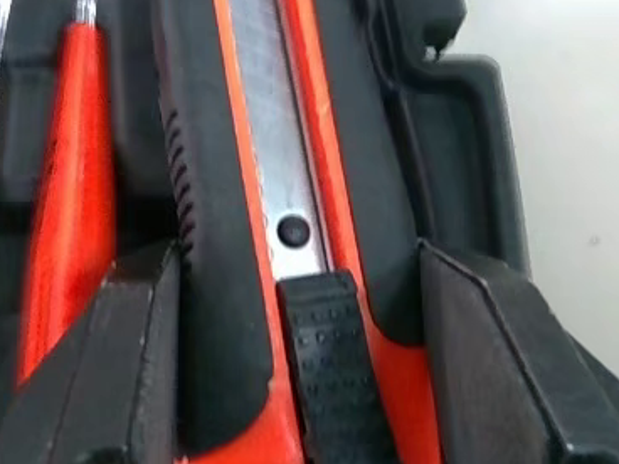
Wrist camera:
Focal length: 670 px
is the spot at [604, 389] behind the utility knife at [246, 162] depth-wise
Nope

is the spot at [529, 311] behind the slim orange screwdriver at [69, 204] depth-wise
Nope

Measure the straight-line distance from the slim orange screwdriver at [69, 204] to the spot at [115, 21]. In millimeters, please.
39 millimeters

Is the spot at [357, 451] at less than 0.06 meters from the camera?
Nope

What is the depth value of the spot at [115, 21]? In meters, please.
0.119 meters

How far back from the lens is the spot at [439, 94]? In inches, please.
4.5 inches

